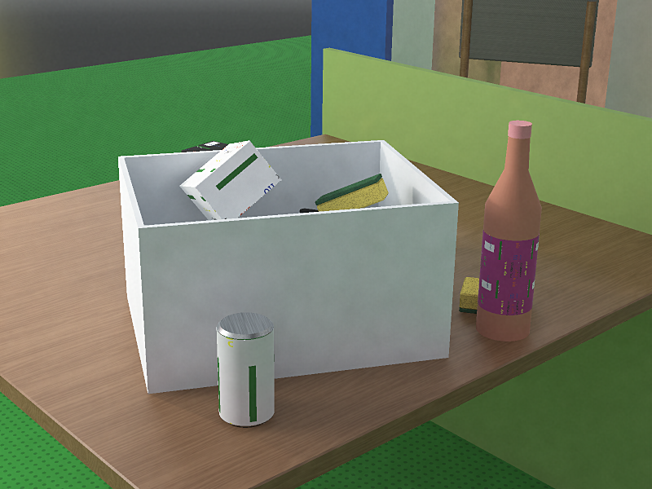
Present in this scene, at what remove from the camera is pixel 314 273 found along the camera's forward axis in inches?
49.21

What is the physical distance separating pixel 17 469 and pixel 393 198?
114.6cm

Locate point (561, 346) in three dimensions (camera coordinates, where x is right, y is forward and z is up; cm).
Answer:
(33.3, 141.9, -14.4)

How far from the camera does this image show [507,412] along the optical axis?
2.164 m

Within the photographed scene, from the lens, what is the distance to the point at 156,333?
1.222m

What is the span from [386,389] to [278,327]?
0.518 ft

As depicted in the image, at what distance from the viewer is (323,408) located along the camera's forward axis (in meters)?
1.222

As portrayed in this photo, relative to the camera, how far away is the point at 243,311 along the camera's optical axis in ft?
4.077

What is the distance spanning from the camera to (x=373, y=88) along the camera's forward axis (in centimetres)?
223.6

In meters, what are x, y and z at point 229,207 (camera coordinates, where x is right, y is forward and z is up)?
(-0.126, 1.312, 0.048)

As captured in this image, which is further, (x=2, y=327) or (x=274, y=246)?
(x=2, y=327)

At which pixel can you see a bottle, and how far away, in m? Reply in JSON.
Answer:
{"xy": [509, 245], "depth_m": 1.344}

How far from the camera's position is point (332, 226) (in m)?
1.234

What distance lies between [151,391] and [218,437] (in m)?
0.135

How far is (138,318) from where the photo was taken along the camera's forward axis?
4.242 feet

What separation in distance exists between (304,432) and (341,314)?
17.5 cm

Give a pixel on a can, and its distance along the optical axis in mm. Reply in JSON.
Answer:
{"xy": [245, 369], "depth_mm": 1146}

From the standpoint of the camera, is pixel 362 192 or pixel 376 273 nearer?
pixel 376 273

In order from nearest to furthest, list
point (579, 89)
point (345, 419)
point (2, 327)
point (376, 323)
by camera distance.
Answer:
1. point (345, 419)
2. point (376, 323)
3. point (2, 327)
4. point (579, 89)
